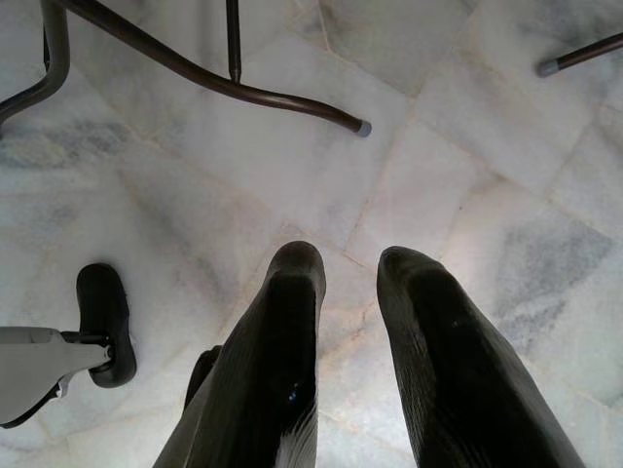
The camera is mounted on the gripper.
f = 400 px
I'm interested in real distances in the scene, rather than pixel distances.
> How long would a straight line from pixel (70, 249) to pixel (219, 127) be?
around 32.0 cm
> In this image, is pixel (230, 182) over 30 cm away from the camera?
yep
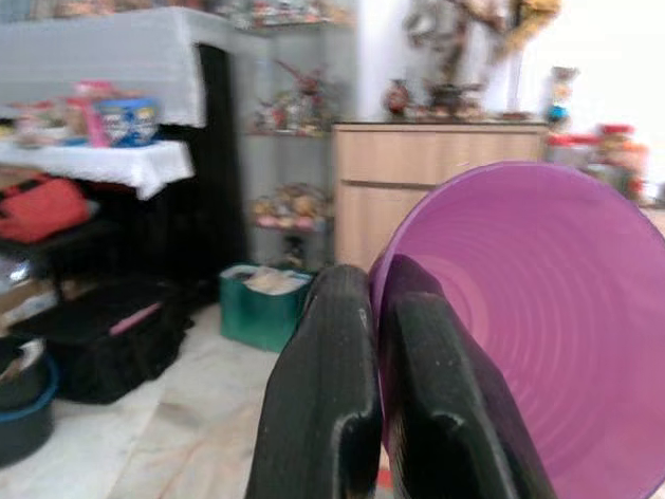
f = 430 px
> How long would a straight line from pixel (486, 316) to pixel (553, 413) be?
around 3.4 cm
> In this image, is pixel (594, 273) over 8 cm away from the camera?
yep
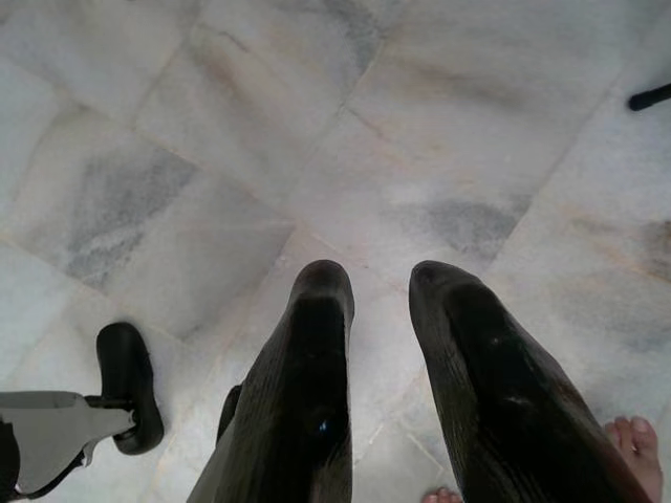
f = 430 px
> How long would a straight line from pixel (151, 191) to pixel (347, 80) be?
around 35.8 cm
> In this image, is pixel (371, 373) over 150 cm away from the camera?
nope
